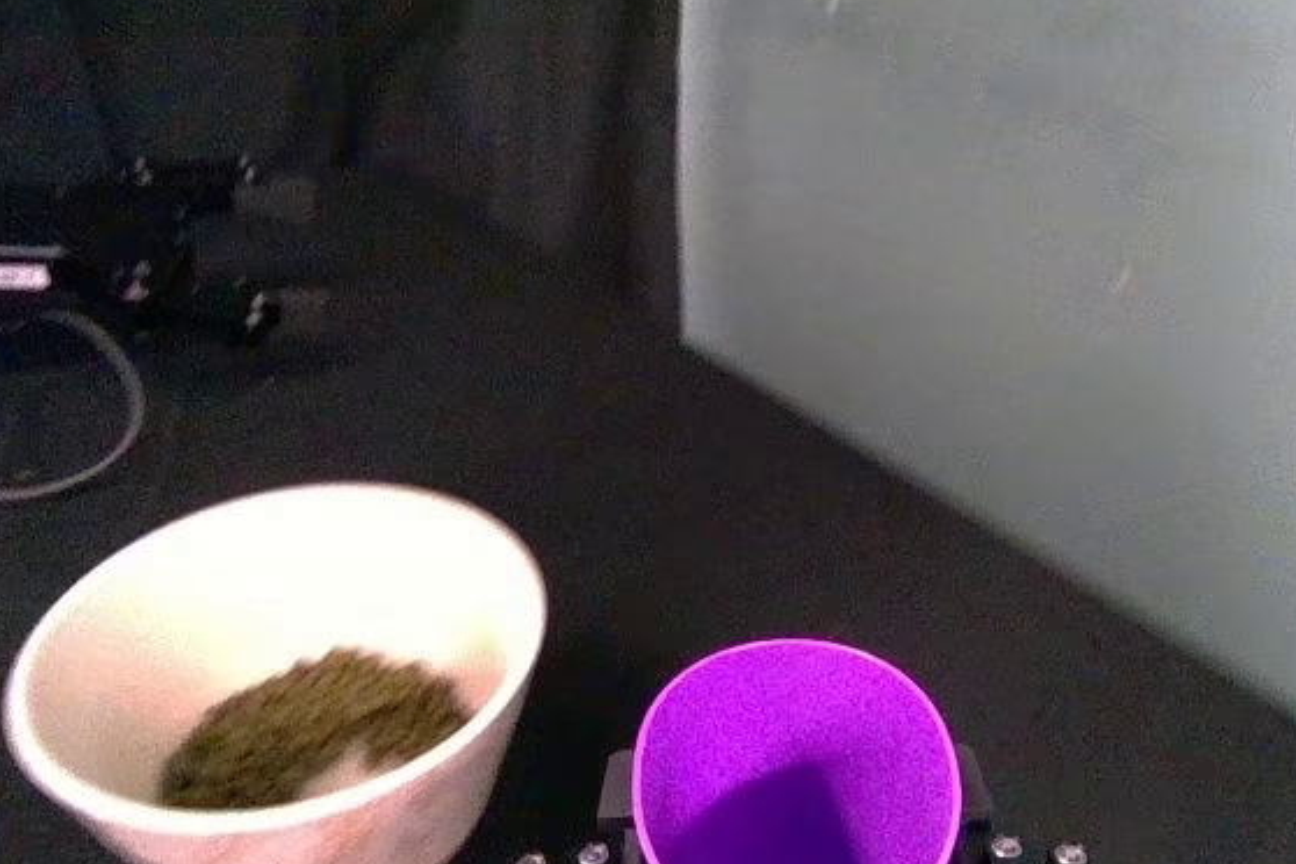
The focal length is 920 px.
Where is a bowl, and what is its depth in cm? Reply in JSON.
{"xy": [256, 584], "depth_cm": 29.8}
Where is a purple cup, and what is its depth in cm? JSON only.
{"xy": [793, 772], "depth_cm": 16.9}
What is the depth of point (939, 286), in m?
0.792
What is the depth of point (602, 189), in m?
0.909
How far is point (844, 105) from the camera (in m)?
0.809
